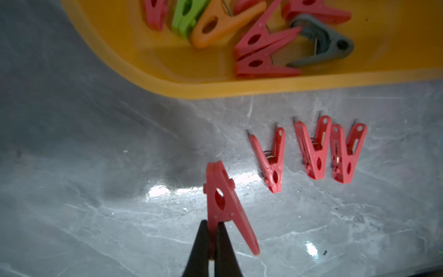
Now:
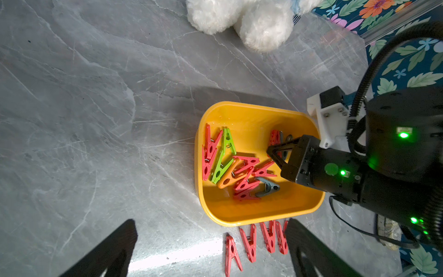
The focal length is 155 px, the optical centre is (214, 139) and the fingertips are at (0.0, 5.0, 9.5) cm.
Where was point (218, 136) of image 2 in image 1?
out of view
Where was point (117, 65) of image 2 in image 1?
out of view
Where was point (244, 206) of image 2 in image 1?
[256, 82]
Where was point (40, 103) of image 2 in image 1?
out of view
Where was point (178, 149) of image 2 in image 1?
out of view
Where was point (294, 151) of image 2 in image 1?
out of view
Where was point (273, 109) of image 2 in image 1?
out of view
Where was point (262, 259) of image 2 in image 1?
[296, 189]
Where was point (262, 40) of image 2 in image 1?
out of view
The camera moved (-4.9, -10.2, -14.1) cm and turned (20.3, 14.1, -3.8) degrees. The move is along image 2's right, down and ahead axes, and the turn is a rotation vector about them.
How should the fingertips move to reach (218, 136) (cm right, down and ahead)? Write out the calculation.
Match in image 1: out of view, so can't triangulate
Depth by eye: about 27.9 cm
Right of the camera = (x - centre x) * depth / focal length = (218 - 214) * 27.9 / 155 = 0.7 cm
Down from the camera = (y - centre y) * depth / focal length = (136 - 139) * 27.9 / 155 = -0.5 cm
Offset = (right, down, depth) - fingertips = (0.7, -0.5, 27.9) - (0.0, 5.0, 9.5) = (0.7, -5.5, 18.4) cm
Would closing now pinch that exact spot? no
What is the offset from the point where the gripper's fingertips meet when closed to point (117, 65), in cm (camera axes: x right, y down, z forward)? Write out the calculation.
Match in image 1: out of view, so can't triangulate
Depth by eye: about 24.3 cm
Right of the camera: about -15.2 cm
Down from the camera: about -10.8 cm
Offset = (right, down, depth) - fingertips = (-15.2, -10.8, 24.3) - (0.0, 5.0, 9.5) = (-15.2, -15.8, 14.8) cm
Would closing now pinch that exact spot? no
